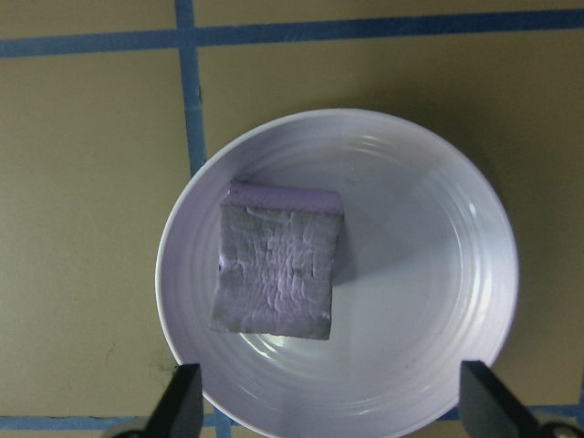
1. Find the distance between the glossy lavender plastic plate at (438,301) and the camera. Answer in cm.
About 25.3 cm.
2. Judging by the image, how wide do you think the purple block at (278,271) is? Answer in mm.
Close to 54 mm.
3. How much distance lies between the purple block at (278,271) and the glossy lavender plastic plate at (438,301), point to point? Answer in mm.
roughly 111 mm
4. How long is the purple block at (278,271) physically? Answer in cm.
close to 7.6 cm
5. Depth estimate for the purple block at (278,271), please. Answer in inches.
It's 7.8 in away.
